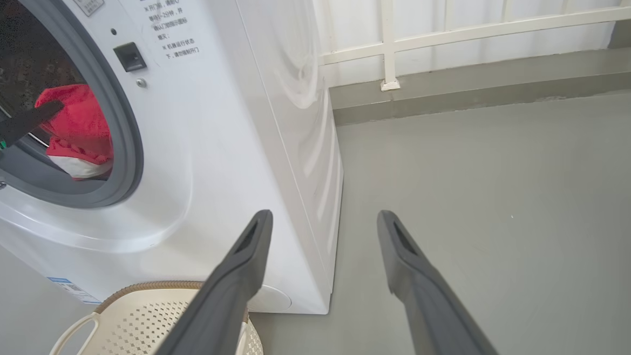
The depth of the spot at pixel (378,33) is 109.8 cm.
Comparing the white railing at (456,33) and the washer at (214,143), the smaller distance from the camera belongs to the washer.
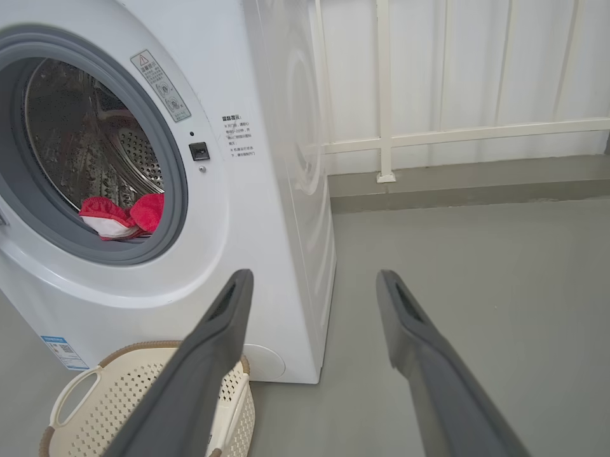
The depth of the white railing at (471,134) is 123.7 cm.
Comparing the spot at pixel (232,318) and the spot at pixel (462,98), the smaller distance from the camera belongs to the spot at pixel (232,318).
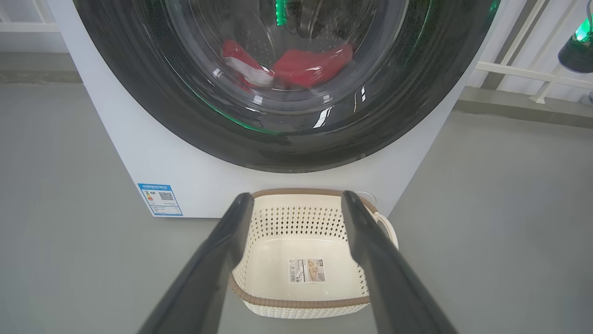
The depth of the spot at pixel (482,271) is 58.8 cm.
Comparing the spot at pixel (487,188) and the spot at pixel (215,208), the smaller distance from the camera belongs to the spot at pixel (215,208).
